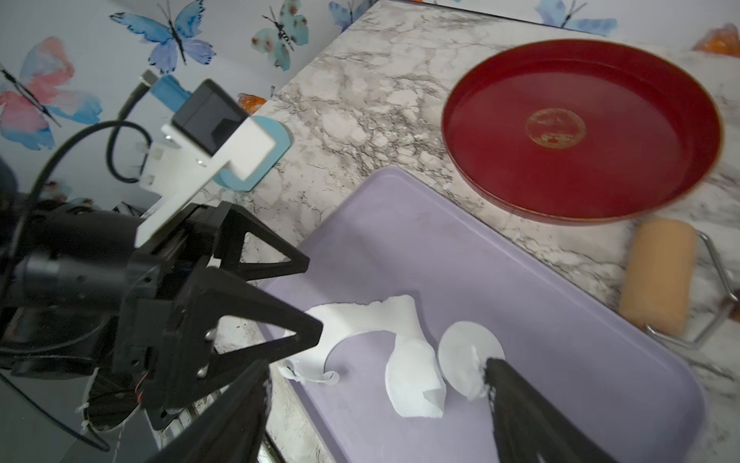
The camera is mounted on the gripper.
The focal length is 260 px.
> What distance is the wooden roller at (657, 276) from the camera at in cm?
22.5cm
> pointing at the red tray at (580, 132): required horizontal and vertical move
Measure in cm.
right by 27.5cm and up by 4.3cm
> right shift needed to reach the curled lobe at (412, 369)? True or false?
true
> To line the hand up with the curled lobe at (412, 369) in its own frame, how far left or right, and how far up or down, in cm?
right by 4.0cm and down by 14.9cm
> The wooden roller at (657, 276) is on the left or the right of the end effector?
right
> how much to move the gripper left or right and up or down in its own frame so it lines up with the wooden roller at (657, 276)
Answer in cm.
right by 24.7cm and down by 4.7cm
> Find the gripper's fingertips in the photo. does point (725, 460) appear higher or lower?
lower
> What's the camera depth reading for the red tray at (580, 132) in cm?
34.4cm
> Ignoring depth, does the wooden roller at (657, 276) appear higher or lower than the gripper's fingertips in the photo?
higher
